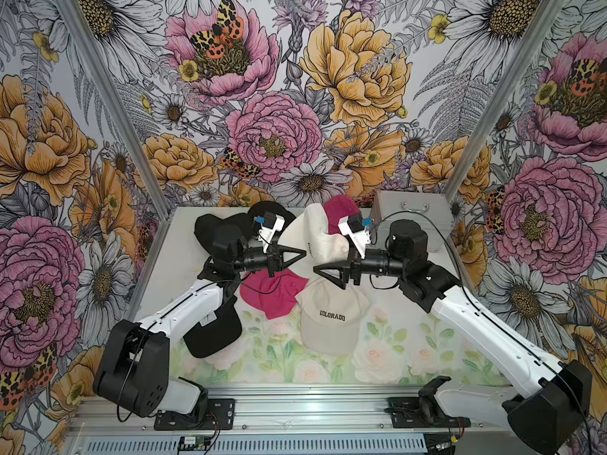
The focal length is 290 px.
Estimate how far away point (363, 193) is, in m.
1.222
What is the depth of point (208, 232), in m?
1.099
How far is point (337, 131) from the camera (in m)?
1.002
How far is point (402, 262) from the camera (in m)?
0.568
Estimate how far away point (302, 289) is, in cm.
94.2
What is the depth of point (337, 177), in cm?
113.9
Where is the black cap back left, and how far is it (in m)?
(205, 226), 1.123 m
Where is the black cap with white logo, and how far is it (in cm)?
(218, 329), 88.6 cm
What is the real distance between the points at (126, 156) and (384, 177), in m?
0.956
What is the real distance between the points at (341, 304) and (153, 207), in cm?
86.3
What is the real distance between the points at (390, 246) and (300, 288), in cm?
42.6
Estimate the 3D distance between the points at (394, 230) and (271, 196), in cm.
74.0
